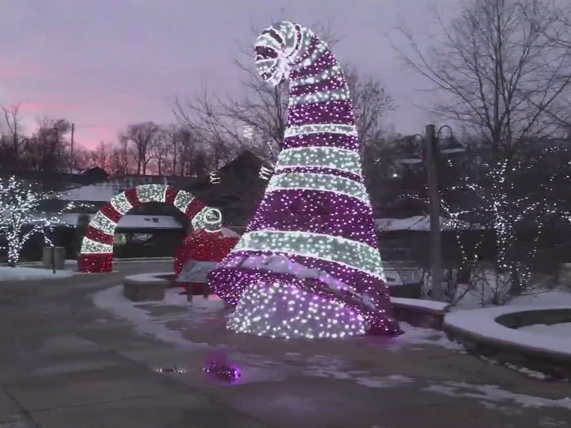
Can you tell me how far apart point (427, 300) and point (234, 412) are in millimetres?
7313

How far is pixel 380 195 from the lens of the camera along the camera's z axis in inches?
886

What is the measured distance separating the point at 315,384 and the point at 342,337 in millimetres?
3189

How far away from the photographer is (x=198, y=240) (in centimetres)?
2033

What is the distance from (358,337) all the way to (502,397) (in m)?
3.96

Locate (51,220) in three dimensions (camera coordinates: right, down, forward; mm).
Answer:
(-13990, 390, 40516)

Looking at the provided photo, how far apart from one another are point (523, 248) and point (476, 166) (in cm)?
369

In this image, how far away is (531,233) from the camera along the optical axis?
1782cm

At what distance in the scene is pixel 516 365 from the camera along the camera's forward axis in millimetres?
8438

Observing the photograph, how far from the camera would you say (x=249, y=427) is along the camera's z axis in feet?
19.2

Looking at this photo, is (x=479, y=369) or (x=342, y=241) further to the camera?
(x=342, y=241)

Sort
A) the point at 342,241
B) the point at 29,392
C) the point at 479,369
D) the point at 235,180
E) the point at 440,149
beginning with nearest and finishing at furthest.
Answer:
the point at 29,392 → the point at 479,369 → the point at 342,241 → the point at 440,149 → the point at 235,180

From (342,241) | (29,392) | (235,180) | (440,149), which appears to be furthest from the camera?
(235,180)

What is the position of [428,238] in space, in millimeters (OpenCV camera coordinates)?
(3938, 674, 19018)

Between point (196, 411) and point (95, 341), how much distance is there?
5.20m

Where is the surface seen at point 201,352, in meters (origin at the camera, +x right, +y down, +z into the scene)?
(-1.20, 1.98, 9.74)

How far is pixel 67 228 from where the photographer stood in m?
46.6

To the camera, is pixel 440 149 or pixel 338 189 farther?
pixel 440 149

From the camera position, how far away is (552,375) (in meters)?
7.91

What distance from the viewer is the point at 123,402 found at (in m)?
6.75

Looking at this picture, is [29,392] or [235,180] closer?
[29,392]

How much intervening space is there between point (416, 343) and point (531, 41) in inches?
471

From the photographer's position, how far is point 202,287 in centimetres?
1898
